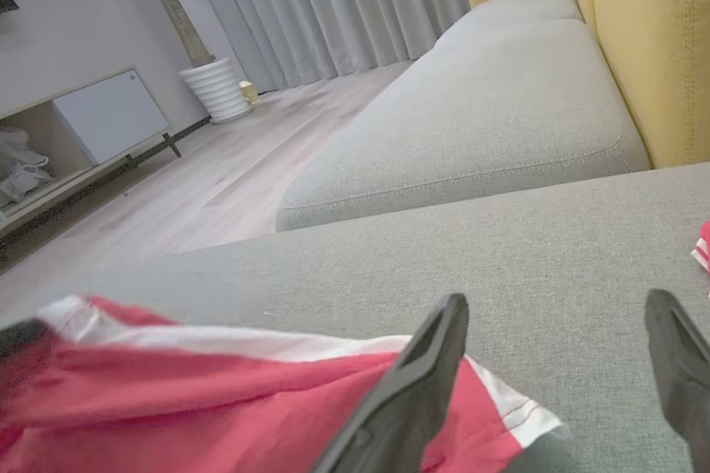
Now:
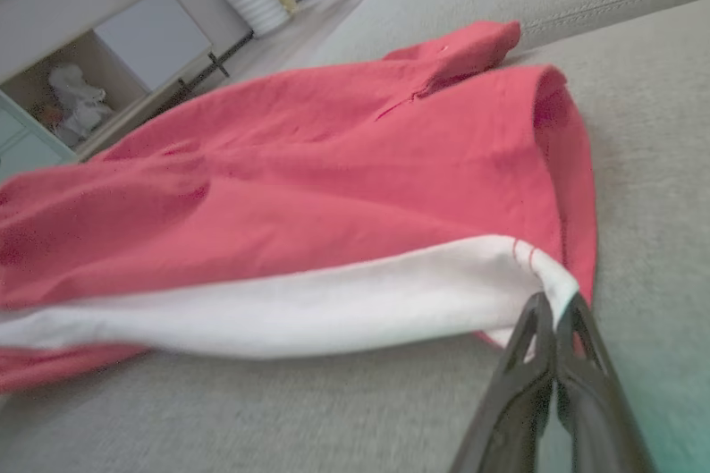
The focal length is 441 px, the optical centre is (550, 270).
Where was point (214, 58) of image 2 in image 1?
[167, 137]
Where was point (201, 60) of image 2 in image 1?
[154, 139]
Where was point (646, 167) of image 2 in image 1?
[543, 285]
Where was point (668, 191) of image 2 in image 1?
[551, 298]
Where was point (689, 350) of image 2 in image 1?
[551, 366]
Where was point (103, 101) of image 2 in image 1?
[44, 168]
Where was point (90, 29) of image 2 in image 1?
[49, 101]
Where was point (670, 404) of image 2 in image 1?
[540, 387]
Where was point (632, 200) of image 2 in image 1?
[534, 301]
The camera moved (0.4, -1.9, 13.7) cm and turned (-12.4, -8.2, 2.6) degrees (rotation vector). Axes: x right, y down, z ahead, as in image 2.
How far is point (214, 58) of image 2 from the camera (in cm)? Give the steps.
In image 1: (167, 137)
Lens distortion: too large to triangulate
Depth ≈ 233.0 cm
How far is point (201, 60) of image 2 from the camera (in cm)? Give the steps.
In image 1: (154, 139)
Lens distortion: too large to triangulate
Depth ≈ 225.3 cm
